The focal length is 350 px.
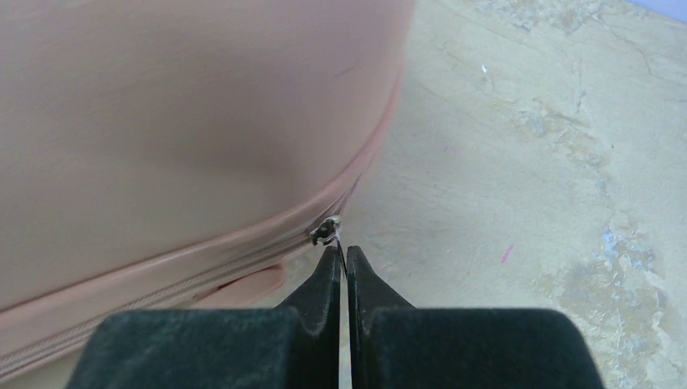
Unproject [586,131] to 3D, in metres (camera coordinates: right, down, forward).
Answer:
(0.201, -0.058, 0.296)

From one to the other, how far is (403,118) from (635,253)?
20.7 centimetres

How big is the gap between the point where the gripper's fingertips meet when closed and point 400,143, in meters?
0.15

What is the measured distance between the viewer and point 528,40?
32.0cm

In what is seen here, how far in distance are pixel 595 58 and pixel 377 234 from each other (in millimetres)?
266

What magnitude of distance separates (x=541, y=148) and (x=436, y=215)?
11.0cm

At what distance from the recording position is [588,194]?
0.914 feet

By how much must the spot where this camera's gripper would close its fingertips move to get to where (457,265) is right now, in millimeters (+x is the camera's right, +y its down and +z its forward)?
(79, 21, 104)

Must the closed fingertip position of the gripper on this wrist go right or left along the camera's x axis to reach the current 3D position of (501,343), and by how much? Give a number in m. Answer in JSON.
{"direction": "right", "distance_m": 0.016}

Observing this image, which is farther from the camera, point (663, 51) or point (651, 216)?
point (663, 51)

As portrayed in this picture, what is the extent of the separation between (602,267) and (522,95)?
0.15 m

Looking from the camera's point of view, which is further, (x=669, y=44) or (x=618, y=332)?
(x=669, y=44)

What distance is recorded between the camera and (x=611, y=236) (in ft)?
0.88

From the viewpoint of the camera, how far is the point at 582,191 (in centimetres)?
27.9

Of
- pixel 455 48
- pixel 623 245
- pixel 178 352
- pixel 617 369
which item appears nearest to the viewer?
pixel 178 352

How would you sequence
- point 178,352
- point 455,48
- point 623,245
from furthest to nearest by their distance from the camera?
1. point 455,48
2. point 623,245
3. point 178,352

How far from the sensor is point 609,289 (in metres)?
0.26

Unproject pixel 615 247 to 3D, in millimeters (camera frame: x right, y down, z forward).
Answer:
(203, 37, 267)

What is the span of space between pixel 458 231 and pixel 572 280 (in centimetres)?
9.1

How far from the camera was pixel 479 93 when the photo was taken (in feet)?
0.98

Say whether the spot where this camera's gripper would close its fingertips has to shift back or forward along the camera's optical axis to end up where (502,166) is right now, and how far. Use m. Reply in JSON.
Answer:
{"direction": "forward", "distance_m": 0.131}

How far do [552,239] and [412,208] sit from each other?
0.359ft

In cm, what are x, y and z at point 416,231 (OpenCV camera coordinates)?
(4.9, 2.3, 25.7)

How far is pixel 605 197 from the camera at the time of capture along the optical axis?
279 mm

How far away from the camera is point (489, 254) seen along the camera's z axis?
0.26 m

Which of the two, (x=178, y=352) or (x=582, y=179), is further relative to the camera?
(x=582, y=179)

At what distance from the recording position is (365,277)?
0.347 feet
